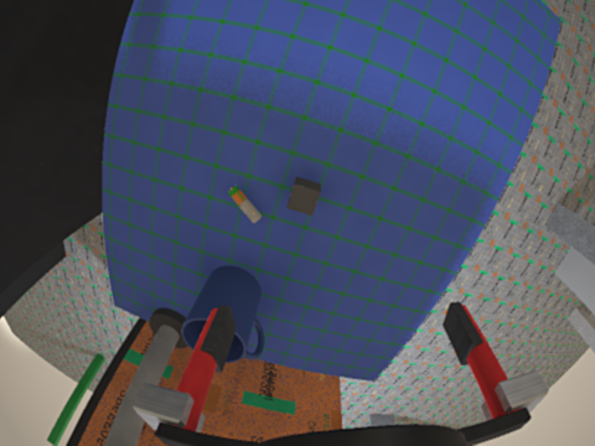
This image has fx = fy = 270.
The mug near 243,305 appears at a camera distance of 0.326 meters.
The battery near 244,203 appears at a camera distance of 0.321 meters.
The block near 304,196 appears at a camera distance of 0.293 meters.
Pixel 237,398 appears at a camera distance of 0.559 meters.
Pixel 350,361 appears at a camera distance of 0.453 meters.
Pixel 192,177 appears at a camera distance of 0.326 meters.
